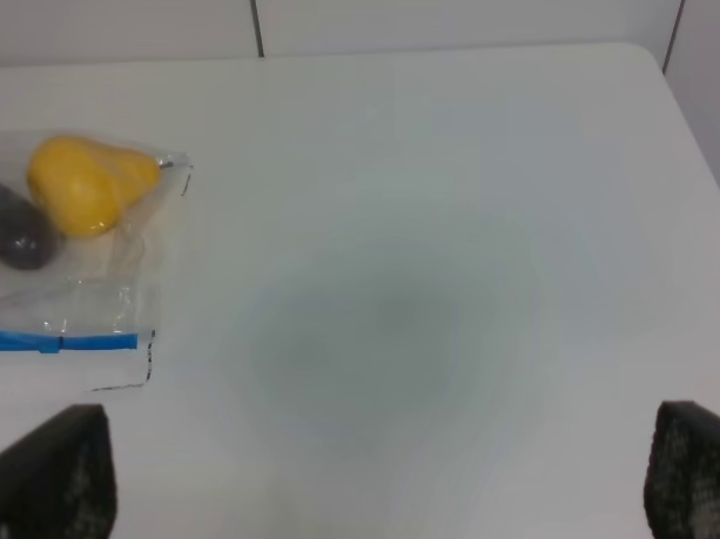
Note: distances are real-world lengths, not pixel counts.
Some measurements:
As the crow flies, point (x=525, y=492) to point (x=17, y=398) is 31.2 centimetres.
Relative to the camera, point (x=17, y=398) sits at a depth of 45.0 centimetres.
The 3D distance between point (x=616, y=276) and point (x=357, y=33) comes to 33.9 centimetres.
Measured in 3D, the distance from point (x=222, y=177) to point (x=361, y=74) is 17.7 centimetres.
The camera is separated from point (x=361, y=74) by 66.2 centimetres.
